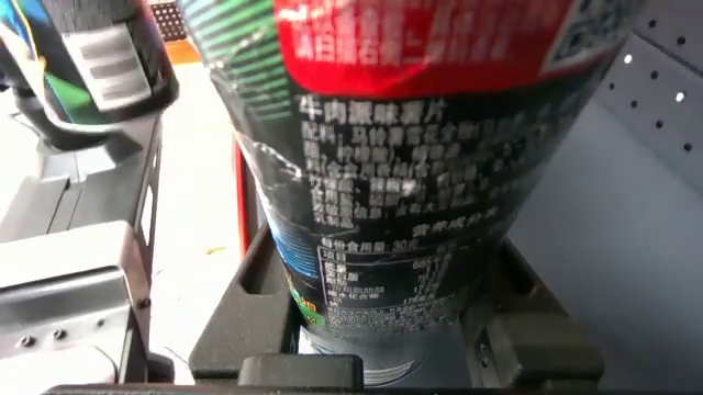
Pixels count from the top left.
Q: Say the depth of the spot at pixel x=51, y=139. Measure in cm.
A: 40.6
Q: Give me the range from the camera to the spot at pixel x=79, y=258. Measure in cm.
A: 33.5
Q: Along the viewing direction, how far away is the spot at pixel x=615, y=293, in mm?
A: 205
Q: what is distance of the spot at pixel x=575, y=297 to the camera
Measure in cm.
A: 20.4
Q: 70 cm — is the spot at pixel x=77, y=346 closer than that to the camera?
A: Yes.
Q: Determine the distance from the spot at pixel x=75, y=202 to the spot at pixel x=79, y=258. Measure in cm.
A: 8.0
